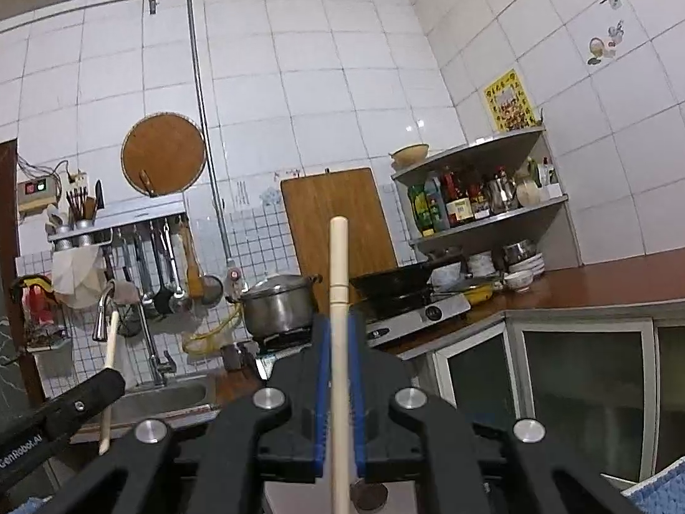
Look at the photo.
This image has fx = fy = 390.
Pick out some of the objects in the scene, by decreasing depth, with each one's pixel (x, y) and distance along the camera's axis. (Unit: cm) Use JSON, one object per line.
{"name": "yellow poster", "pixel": [507, 99], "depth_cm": 166.8}
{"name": "glass sauce bottle", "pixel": [459, 207], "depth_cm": 159.2}
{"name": "white bowl", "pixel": [445, 276], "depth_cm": 156.3}
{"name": "round wooden cutting board", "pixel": [171, 150], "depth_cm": 146.6}
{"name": "white bowl", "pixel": [518, 281], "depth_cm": 141.6}
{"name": "black wok", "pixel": [401, 281], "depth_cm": 128.6}
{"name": "metal ladle", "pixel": [180, 302], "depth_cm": 127.6}
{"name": "silver cooking pot", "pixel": [277, 304], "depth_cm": 113.3}
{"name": "silver gas stove", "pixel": [383, 331], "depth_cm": 110.5}

